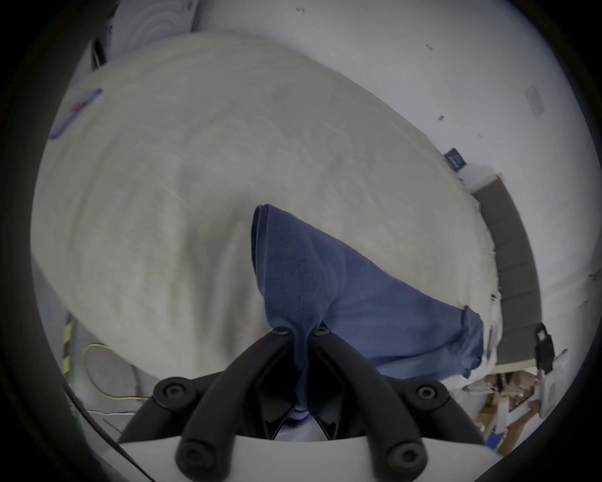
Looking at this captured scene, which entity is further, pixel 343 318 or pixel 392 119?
pixel 392 119

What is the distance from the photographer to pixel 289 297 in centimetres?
12.0

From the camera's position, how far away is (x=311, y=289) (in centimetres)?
12.6

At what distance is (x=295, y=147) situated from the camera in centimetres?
22.9

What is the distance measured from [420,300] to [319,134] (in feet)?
1.05

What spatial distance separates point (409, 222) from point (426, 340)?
22.2cm

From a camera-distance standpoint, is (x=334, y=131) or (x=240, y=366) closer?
(x=240, y=366)

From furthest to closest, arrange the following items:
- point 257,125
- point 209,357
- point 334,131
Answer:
point 334,131, point 257,125, point 209,357

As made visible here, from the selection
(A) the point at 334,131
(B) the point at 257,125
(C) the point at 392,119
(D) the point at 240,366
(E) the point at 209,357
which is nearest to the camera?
(D) the point at 240,366

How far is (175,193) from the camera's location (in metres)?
0.14

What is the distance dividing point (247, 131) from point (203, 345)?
0.831ft

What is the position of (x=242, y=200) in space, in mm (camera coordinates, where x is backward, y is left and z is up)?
(-173, 61, 43)

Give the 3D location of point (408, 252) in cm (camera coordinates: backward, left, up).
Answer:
(-26.7, -18.2, -1.9)

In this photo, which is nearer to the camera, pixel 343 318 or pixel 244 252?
pixel 244 252

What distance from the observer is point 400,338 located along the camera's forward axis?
8.30 inches

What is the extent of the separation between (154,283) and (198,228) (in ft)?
0.21

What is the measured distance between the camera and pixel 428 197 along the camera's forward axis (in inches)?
15.12

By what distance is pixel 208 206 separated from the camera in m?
0.16

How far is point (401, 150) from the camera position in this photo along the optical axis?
0.42m

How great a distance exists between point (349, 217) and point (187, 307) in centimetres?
21.1

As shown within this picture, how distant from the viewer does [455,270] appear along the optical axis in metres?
0.34

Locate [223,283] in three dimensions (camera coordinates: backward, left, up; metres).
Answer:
(-0.142, 0.068, -0.037)

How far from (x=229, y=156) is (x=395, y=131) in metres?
0.56
